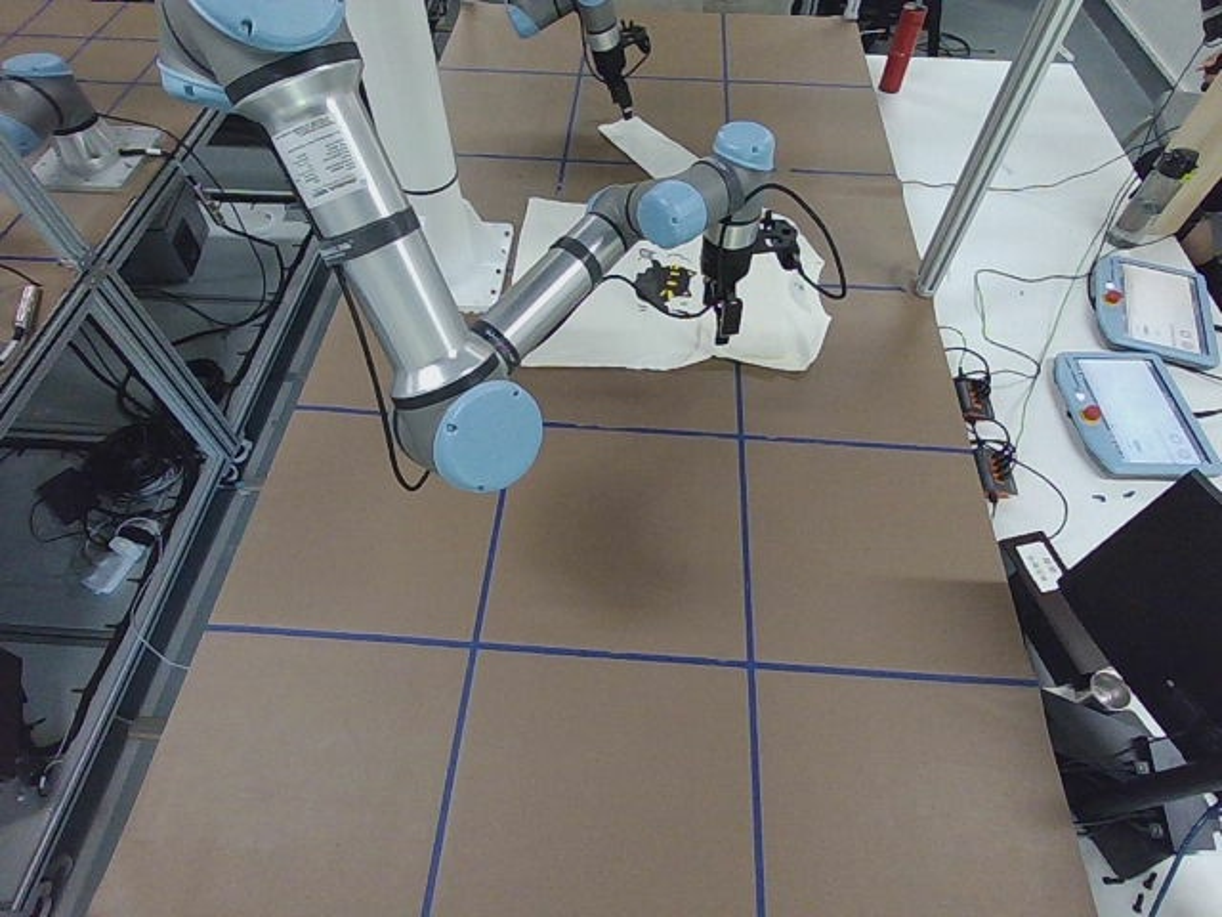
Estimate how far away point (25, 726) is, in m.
1.62
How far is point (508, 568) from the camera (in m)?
1.09
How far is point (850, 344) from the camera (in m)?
1.37
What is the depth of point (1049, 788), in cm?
91.2
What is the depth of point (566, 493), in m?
1.17
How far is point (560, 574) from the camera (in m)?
1.08
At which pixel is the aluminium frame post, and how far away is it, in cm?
(1049, 31), 101.9 cm
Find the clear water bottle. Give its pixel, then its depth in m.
(1154, 191), 1.628 m
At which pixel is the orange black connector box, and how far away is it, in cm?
(976, 400), 137.7 cm
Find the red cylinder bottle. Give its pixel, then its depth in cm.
(909, 27), 194.4 cm
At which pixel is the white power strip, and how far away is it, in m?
(109, 575), 1.843 m
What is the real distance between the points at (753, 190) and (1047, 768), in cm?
84.4
